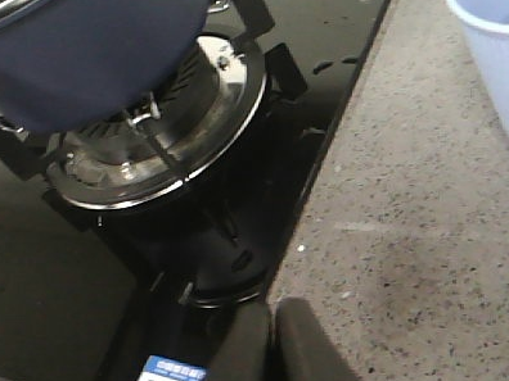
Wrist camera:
**Question:** Should the end effector go left or right so it's aligned with the burner located at x=131, y=158? Use a full sentence.
**Answer:** Measured against the claw, the burner located at x=131, y=158 lies left.

**Question:** Should the end effector go left or right so it's aligned with the pot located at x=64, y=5? Use a full sentence.
**Answer:** Measured against the claw, the pot lies left.

**Question:** Along the approach axis only, how far from the fingertips to the pot? Roughly is fine. Use a full sentence.
**Answer:** Counting only the direction the gripper points, the pot is ahead of the jaw tips by 24 centimeters.

**Question:** How far does the hand need to go straight ahead to be even with the burner located at x=131, y=158? Roughly is fine. Use a full sentence.
**Answer:** Moving straight along its axis, the tool tip reaches the level of the burner located at x=131, y=158 after 30 centimeters.

